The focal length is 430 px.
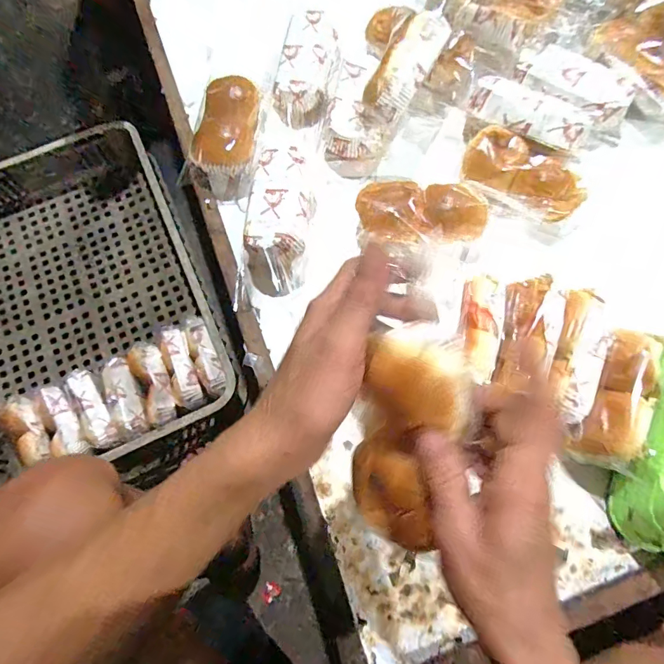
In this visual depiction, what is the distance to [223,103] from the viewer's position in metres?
0.518

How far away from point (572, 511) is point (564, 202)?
32.4 cm

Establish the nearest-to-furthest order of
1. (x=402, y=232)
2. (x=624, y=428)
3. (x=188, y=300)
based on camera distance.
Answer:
1. (x=624, y=428)
2. (x=402, y=232)
3. (x=188, y=300)

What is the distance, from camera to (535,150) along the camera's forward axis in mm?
497

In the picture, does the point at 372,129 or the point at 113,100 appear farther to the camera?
the point at 113,100

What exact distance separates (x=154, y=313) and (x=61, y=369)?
0.181 m

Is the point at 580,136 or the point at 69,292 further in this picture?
the point at 69,292

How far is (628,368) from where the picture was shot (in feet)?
1.302

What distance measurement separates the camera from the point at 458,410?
238 millimetres

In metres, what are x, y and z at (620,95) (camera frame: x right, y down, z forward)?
(0.335, -0.274, 0.503)

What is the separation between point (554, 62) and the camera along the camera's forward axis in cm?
52.5

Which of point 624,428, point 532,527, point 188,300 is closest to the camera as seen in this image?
point 532,527

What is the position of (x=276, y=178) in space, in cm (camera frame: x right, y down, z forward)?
(-6.2, -17.1, 48.3)

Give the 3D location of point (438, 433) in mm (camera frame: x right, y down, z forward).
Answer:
(59, 56, 240)

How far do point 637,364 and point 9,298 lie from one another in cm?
96.1

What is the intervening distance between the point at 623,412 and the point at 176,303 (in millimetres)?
689

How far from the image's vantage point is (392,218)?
472 mm

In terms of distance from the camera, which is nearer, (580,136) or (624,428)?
(624,428)

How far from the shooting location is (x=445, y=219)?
1.564ft

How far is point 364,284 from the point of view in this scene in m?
0.218

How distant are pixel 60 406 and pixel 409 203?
60.4cm

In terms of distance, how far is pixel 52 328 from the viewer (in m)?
0.781

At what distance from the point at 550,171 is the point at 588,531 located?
0.371 meters
